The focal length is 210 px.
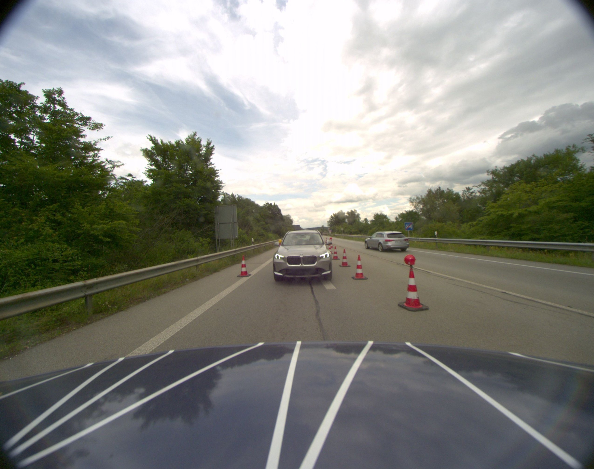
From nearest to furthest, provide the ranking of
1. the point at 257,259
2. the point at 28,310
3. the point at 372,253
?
the point at 28,310
the point at 257,259
the point at 372,253

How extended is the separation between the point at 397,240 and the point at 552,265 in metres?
6.33

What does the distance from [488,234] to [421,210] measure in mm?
31057

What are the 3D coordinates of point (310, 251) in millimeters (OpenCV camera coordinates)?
(449, 541, 6813)

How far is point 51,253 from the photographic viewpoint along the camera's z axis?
5068 mm

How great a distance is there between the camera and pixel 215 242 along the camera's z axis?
55.4 ft

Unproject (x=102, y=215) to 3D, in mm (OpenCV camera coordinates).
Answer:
(-6285, -594, 6928)

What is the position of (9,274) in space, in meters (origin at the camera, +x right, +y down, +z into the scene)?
(-6.13, 0.85, 4.59)

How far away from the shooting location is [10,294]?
4603 mm

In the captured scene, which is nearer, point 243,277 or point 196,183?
point 243,277

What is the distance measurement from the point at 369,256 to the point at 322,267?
26.3ft

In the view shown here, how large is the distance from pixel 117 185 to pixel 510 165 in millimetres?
85627

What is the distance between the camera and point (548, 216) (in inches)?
466

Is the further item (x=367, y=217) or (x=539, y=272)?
(x=367, y=217)

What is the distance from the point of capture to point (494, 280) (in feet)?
21.4

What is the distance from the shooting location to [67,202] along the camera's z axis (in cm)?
663

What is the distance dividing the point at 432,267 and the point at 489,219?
11.1m

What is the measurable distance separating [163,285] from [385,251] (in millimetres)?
12541

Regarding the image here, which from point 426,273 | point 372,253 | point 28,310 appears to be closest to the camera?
point 28,310

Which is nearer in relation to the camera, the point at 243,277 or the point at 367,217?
the point at 243,277

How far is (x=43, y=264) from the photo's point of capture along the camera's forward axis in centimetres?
478

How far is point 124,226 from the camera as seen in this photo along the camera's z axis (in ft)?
24.3

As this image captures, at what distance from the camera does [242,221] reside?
1090 inches
